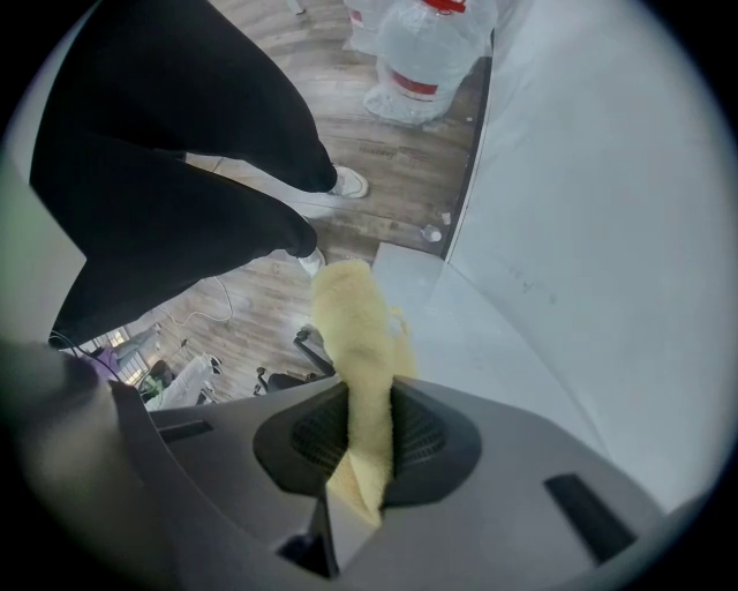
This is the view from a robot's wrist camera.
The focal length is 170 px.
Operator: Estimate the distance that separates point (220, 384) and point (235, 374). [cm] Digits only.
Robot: 62
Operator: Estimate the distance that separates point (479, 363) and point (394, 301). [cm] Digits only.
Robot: 14
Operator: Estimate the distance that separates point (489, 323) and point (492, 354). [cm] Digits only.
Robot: 9
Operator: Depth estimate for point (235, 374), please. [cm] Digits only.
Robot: 139
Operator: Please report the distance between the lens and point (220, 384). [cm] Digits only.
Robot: 160
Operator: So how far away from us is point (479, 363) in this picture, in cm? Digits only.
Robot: 17
